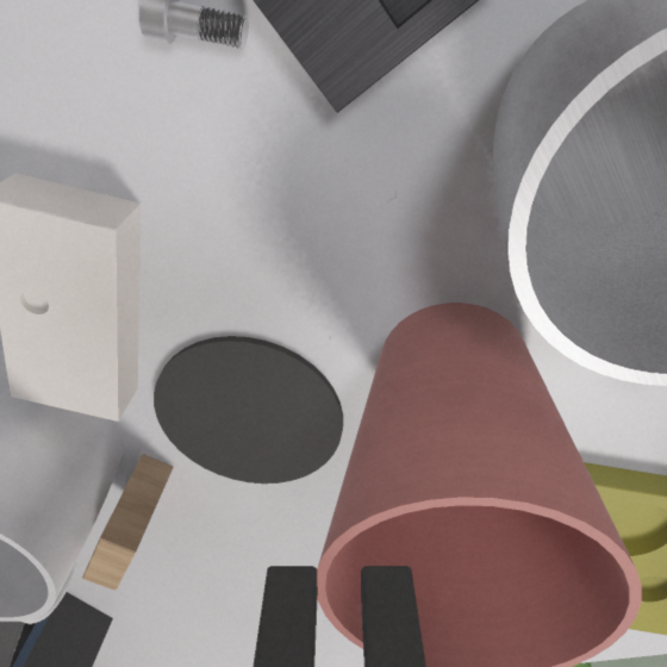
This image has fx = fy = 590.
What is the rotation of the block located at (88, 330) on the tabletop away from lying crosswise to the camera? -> Approx. 78 deg.
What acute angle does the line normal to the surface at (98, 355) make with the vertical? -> Approx. 0 deg.
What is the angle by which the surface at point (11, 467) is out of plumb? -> Approx. 1 deg.
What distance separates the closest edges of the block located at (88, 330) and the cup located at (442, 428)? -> Approx. 10 centimeters.
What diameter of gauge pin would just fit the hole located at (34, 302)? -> Approx. 1 centimeter.
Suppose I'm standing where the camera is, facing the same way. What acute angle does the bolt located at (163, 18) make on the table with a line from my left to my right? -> Approx. 10 deg.
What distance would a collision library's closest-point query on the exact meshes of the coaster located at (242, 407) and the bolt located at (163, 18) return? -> Approx. 12 centimeters.
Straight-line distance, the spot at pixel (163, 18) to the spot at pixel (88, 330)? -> Approx. 12 centimeters.
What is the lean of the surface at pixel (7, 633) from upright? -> Approx. 0 deg.
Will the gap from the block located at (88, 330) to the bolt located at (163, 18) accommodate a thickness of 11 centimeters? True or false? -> False.
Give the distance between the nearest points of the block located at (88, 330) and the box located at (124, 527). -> Approx. 5 centimeters.
